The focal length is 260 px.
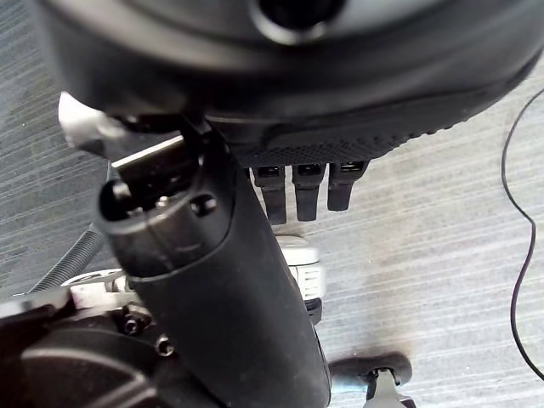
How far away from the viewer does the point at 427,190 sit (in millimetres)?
587

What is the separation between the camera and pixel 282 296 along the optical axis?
0.288 feet

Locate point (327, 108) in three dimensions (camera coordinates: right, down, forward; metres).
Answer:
(0.012, -0.023, 0.057)

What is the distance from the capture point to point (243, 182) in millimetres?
73

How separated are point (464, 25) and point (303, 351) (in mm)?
104

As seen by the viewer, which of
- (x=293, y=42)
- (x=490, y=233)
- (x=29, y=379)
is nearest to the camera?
(x=293, y=42)

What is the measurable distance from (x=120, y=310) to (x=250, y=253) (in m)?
0.085

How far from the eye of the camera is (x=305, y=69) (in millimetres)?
51

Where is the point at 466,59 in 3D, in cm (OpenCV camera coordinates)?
(3.8, -3.0, 5.1)

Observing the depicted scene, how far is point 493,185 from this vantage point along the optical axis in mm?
565

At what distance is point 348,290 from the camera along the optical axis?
61.4 cm

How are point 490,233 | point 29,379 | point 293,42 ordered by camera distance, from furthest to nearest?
point 490,233, point 29,379, point 293,42

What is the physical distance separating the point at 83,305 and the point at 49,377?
32 mm

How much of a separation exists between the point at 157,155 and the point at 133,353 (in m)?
0.082

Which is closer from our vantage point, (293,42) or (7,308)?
(293,42)

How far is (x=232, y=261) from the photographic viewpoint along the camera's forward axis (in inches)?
2.65

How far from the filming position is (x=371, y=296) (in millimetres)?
607

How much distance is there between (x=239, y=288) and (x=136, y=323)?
77mm

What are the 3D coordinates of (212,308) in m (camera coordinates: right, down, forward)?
(-0.016, 0.026, 0.068)

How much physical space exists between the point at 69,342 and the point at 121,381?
0.025m

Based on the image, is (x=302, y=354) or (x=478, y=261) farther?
(x=478, y=261)

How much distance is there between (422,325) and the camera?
593 millimetres
